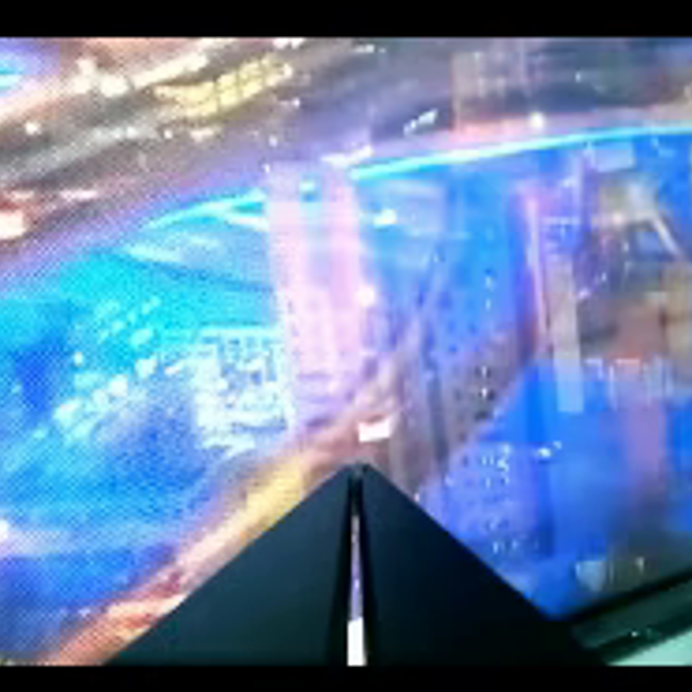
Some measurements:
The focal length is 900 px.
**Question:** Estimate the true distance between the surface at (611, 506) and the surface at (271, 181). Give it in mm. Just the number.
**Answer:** 199

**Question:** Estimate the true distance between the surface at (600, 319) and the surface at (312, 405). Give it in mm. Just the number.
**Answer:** 125

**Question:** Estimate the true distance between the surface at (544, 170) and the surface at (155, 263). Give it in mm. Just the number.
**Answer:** 148

